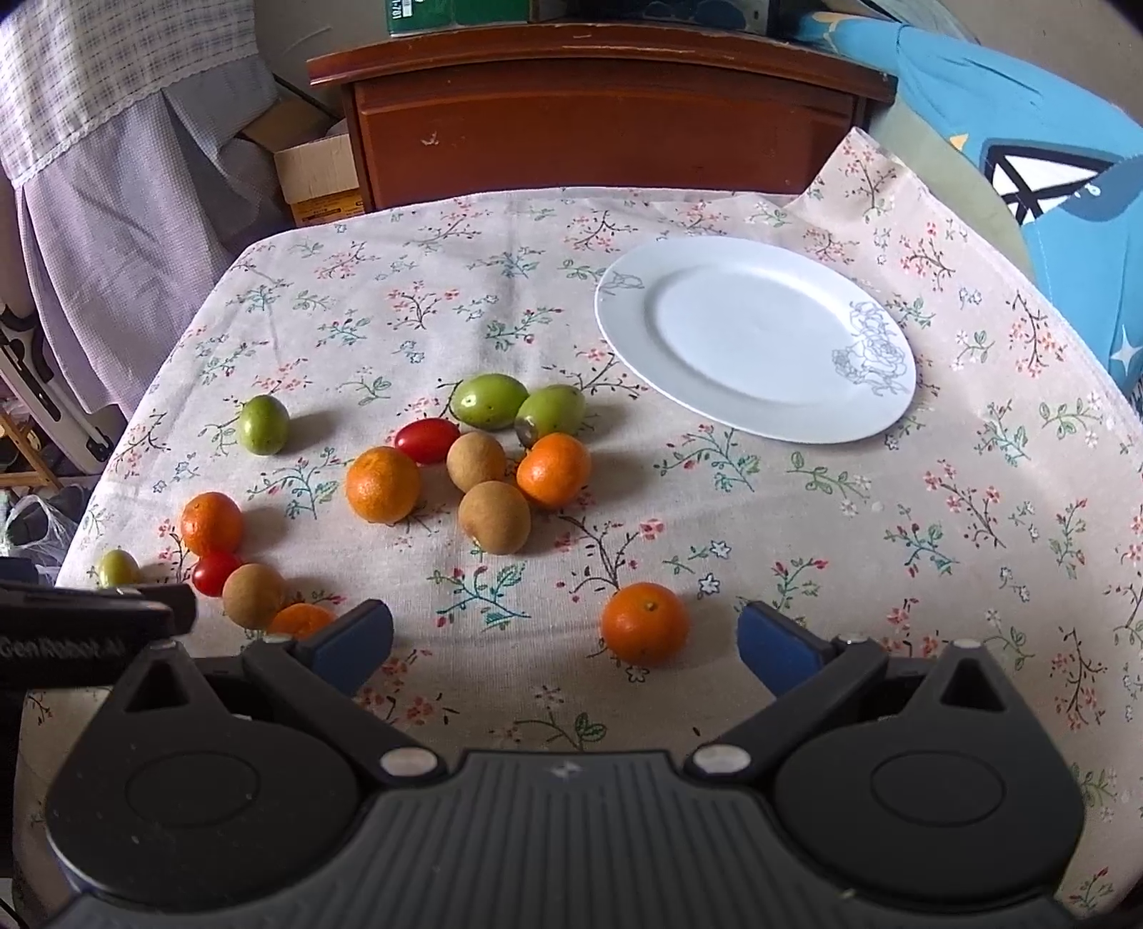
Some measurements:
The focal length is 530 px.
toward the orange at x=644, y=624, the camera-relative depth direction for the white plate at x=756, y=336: closer
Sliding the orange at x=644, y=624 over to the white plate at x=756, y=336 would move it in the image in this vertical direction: up.
